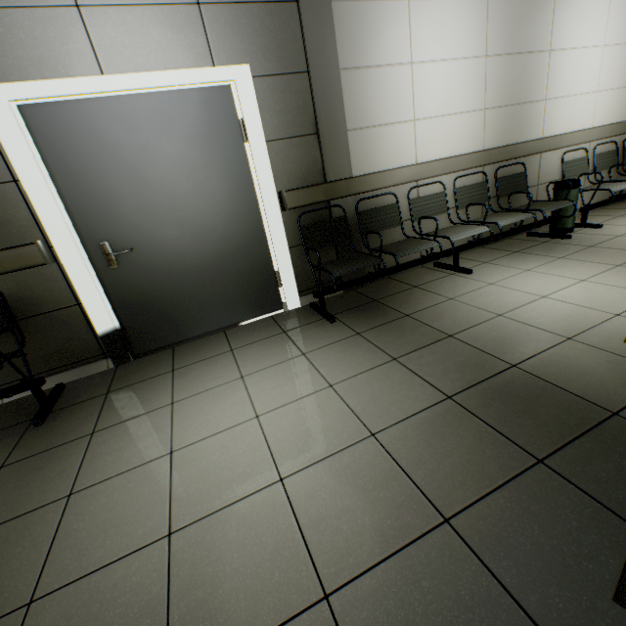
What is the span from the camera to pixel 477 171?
149 inches

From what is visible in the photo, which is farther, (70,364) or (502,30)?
(502,30)

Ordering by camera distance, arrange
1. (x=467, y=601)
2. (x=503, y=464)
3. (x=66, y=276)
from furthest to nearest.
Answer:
(x=66, y=276) > (x=503, y=464) > (x=467, y=601)

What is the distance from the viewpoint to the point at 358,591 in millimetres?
1020

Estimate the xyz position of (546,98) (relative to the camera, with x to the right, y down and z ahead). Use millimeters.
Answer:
(2903, -2671, 3895)

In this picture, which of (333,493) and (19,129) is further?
(19,129)

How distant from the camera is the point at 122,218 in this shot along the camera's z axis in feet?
8.47

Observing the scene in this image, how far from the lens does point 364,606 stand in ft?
3.22

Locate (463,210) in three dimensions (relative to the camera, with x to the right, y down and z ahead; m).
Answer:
(1.88, -1.28, 3.93)

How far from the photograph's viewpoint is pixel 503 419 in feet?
5.07

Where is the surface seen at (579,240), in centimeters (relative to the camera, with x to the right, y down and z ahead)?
(320, -88, 376)

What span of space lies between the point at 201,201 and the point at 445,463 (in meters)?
2.67

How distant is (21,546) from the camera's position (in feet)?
4.56

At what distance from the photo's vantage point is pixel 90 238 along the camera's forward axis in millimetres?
2537

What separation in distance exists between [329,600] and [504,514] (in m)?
0.69

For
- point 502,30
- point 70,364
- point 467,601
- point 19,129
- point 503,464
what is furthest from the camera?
point 502,30

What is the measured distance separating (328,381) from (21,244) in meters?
2.56

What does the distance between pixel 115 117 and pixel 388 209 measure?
8.46 feet

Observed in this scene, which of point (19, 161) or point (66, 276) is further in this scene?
point (66, 276)

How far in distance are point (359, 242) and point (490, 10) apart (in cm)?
274

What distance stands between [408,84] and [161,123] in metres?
2.42

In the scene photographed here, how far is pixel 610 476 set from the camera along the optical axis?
1203 millimetres

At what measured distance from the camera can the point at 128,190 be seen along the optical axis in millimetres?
2539
